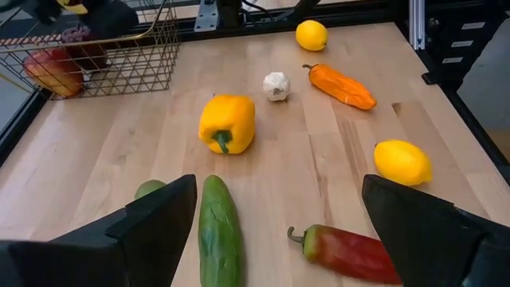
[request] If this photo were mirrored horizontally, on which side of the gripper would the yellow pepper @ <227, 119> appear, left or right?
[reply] right
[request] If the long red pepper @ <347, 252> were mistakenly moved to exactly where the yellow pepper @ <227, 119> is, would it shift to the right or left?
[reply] left
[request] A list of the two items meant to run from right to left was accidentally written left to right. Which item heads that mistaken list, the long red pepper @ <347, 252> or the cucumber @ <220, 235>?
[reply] the cucumber
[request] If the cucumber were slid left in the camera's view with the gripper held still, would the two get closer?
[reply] no
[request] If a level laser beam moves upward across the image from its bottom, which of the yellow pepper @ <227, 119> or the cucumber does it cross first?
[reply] the cucumber
